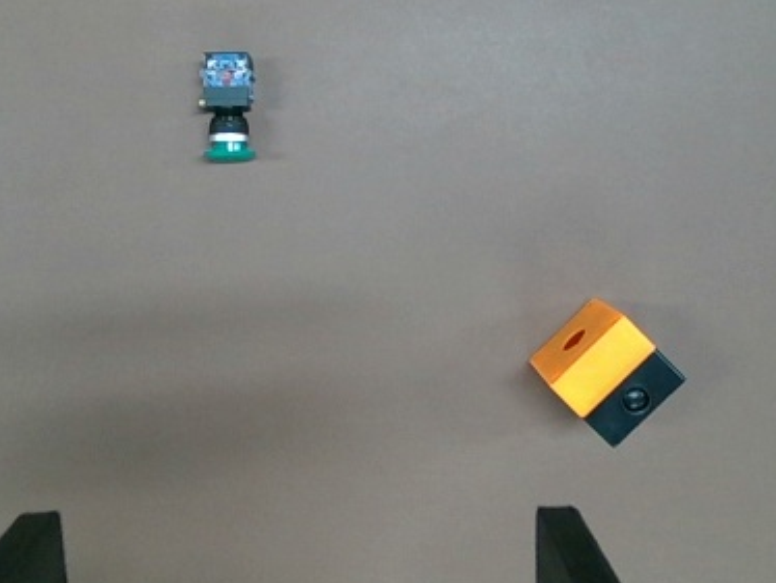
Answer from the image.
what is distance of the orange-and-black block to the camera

About 55.8 centimetres

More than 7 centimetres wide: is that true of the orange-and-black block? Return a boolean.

True

